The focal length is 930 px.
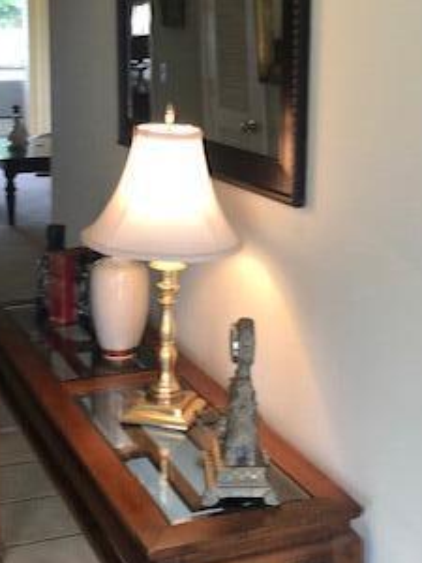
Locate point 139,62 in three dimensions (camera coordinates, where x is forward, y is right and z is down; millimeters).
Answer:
(2209, -171, -525)

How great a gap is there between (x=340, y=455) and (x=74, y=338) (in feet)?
2.62

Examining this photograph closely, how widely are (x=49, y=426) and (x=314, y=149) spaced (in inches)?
27.6

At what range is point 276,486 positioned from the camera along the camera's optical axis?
1477mm

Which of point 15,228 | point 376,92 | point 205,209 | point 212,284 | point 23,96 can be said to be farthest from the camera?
point 23,96

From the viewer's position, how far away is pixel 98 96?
8.40ft

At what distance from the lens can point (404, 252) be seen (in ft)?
4.29

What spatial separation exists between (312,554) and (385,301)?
38 centimetres

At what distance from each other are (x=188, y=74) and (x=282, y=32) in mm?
457

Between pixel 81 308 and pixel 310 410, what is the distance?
76 cm

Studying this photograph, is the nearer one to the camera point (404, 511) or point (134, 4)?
point (404, 511)

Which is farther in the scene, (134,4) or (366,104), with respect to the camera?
(134,4)

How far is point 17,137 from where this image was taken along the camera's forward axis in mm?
6747

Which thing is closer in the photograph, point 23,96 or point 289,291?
point 289,291

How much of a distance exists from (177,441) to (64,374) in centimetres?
38

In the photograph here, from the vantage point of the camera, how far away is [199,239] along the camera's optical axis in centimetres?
157

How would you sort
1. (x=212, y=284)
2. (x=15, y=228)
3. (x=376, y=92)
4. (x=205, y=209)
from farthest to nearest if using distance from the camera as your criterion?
1. (x=15, y=228)
2. (x=212, y=284)
3. (x=205, y=209)
4. (x=376, y=92)

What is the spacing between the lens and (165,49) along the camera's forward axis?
2.05m

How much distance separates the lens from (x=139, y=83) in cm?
222

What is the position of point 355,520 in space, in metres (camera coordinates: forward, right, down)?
(1.47, 0.22, 0.36)

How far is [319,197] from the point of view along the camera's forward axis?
4.94ft

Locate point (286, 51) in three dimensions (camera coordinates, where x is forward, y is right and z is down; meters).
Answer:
(1.52, 0.12, -0.38)

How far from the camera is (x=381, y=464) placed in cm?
141
